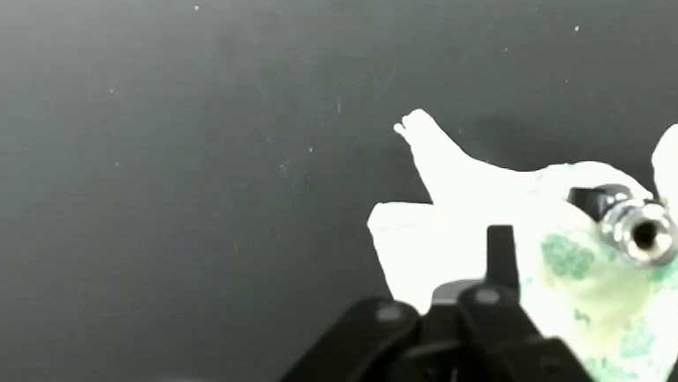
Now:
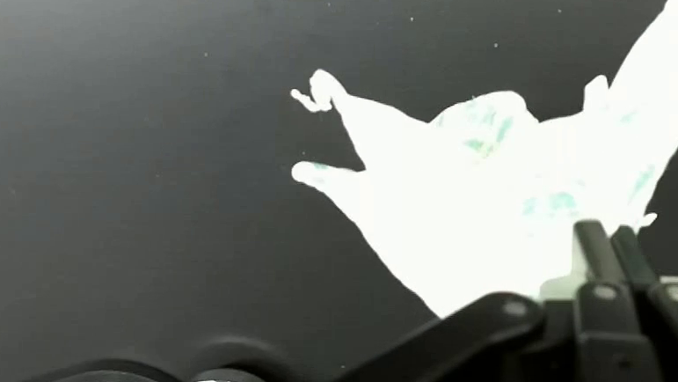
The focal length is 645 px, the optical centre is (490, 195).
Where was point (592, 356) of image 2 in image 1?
on the gripper
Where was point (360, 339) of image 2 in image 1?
out of view
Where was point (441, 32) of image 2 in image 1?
[502, 6]
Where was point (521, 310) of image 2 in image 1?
on the gripper
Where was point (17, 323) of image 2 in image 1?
out of view
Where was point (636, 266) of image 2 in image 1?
on the gripper
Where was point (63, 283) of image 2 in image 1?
out of view
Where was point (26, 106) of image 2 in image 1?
out of view
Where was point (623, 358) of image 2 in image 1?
on the gripper
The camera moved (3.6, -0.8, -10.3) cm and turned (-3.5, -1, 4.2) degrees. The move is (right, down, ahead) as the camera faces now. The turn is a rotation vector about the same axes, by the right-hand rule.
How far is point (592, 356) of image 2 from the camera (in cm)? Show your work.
In image 1: it moves with the camera, so can't triangulate
Depth: about 9.9 cm
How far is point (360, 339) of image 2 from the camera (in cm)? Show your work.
In image 1: out of view, so can't triangulate
Depth: about 51.1 cm
